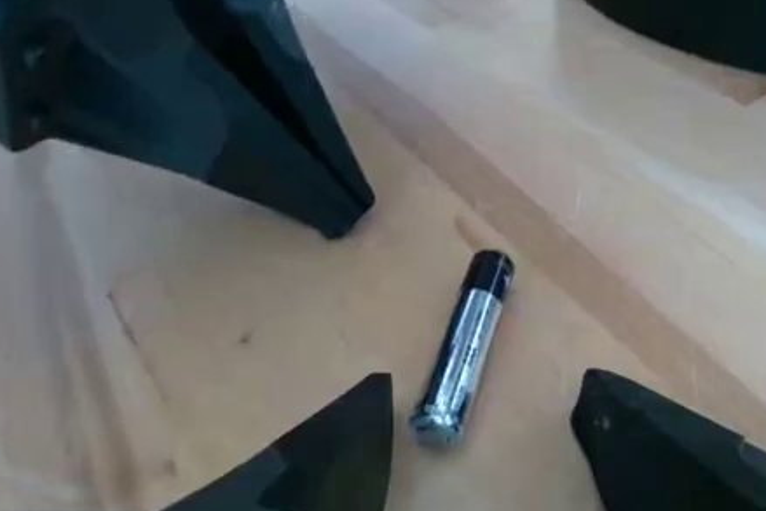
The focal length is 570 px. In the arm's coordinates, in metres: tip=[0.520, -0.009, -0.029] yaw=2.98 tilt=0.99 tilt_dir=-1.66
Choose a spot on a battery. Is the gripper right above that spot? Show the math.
Battery: pixel (468, 347)
Spot straight below the gripper: (500, 406)
Gap right in the picture ~ -0.006 m
Gap up in the picture ~ 0.009 m
Picture right, in the arm's axes = (cos(yaw), sin(yaw)) = (cos(2.98), sin(2.98)) = (-0.987, 0.161)
Picture up, in the arm's axes = (-sin(yaw), cos(yaw)) = (-0.161, -0.987)
Move = gap right * picture right + gap up * picture up = -0.006 * (-0.987, 0.161) + 0.009 * (-0.161, -0.987) = (0.004, -0.010) m
New position = tip + move = (0.520, -0.009) + (0.004, -0.010) = (0.524, -0.019) m
Length of the move = sqrt(0.004**2 + (-0.010)**2) = 0.011 m
Lined up (within 0.02 m)? 0.011 < 0.02, so yes
